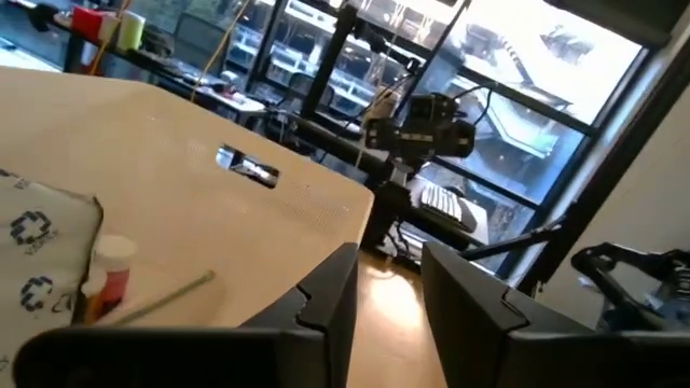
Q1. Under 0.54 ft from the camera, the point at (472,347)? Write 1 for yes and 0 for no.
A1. 1

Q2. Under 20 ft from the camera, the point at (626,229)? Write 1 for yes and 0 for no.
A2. 1

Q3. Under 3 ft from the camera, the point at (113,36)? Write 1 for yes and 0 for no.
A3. 0

